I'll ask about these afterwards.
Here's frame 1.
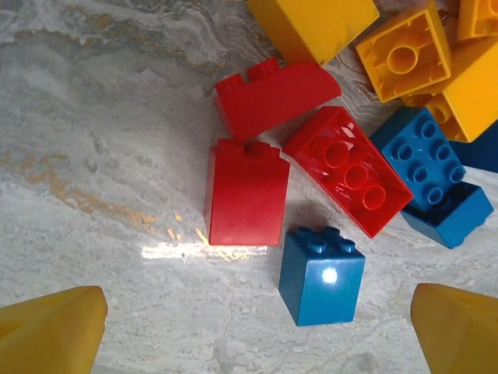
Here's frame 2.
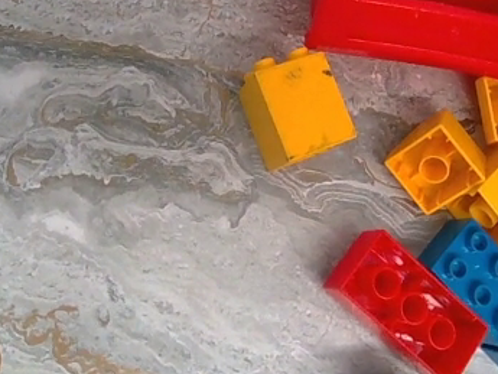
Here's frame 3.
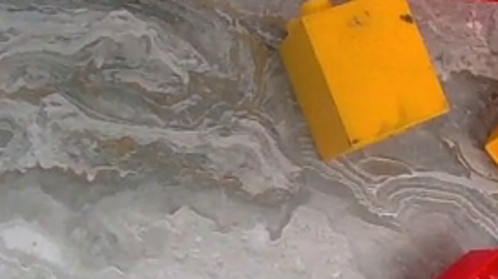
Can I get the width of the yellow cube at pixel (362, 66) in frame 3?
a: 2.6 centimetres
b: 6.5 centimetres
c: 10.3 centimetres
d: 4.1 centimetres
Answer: d
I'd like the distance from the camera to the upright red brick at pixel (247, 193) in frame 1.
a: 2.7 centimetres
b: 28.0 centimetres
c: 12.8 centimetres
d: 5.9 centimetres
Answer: c
